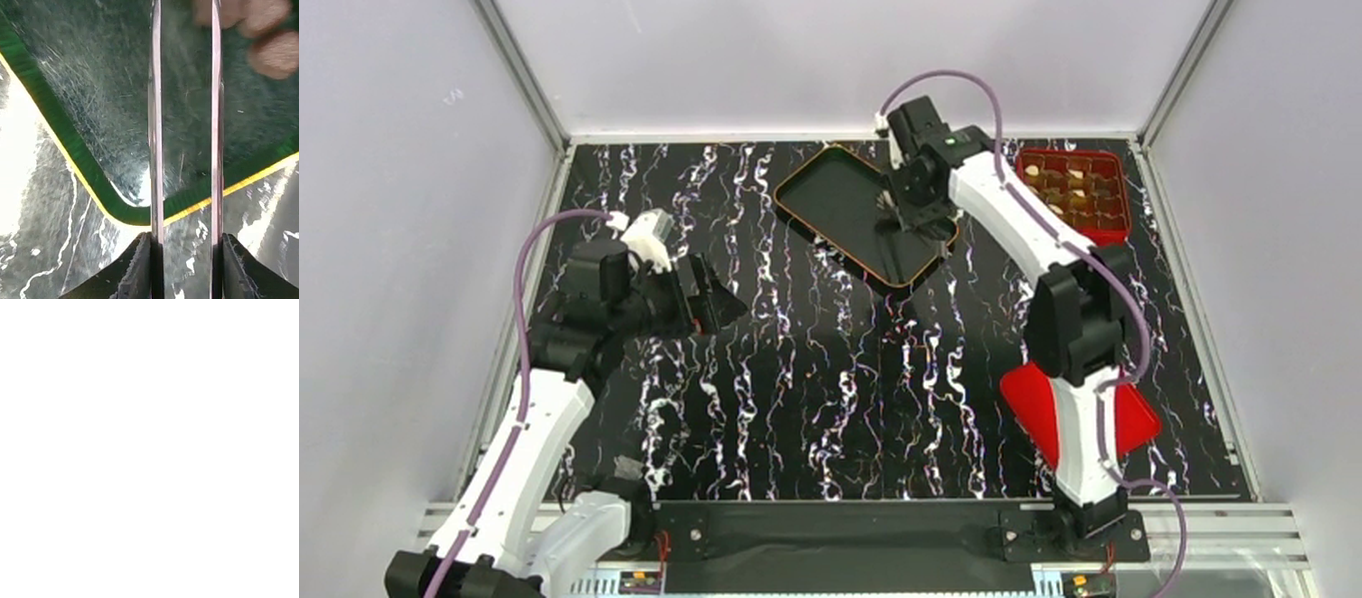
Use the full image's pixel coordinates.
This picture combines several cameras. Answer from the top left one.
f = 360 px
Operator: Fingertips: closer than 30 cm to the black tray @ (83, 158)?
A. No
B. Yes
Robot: B. Yes
